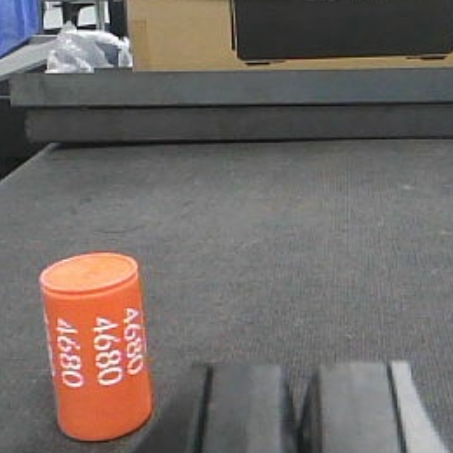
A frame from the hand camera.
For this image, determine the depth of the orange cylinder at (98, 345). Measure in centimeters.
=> 39
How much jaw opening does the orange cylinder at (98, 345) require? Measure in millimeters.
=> 42
